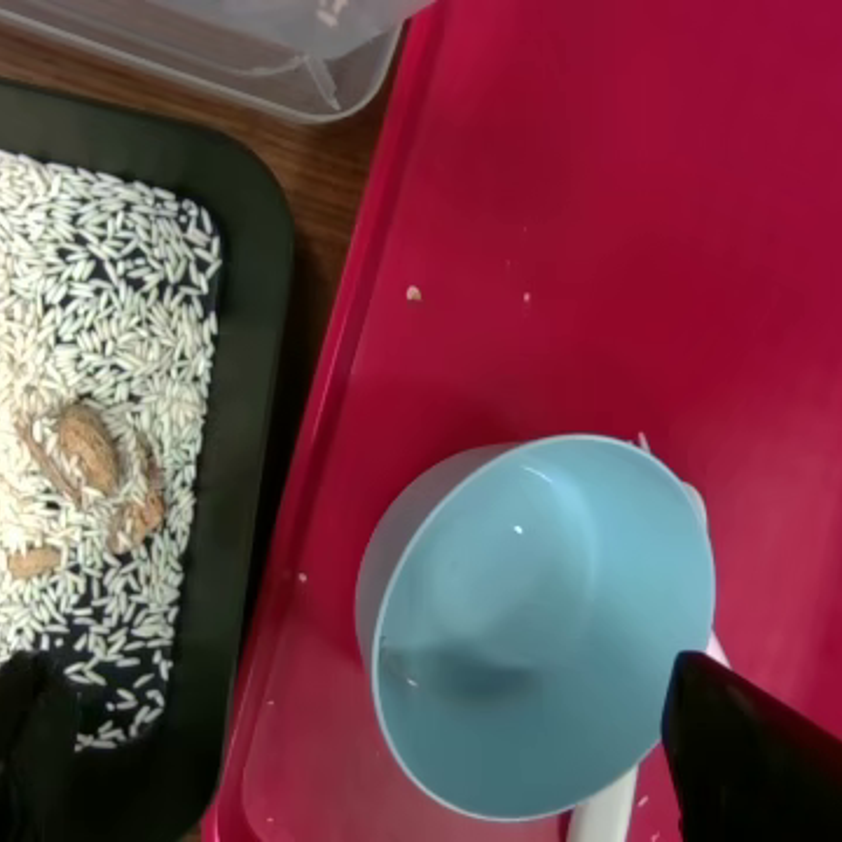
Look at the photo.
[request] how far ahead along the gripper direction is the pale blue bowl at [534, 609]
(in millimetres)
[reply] 144 millimetres.
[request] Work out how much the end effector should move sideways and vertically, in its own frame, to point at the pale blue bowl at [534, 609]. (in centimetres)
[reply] Right by 5.9 centimetres, down by 10.7 centimetres.
